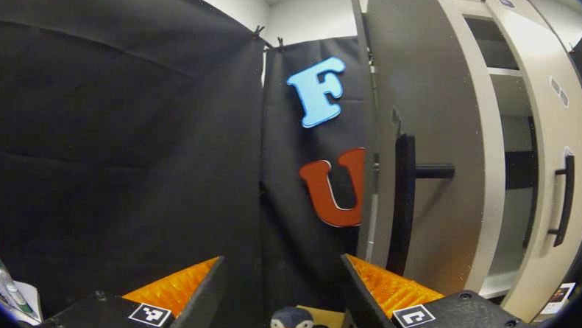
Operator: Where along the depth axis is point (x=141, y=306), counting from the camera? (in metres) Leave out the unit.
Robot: 0.065
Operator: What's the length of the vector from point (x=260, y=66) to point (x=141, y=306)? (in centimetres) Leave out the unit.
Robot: 115.8
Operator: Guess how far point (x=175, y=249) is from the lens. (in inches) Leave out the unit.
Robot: 25.2
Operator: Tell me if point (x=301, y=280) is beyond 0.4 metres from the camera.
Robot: yep
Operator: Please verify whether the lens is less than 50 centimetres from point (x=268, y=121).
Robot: nope
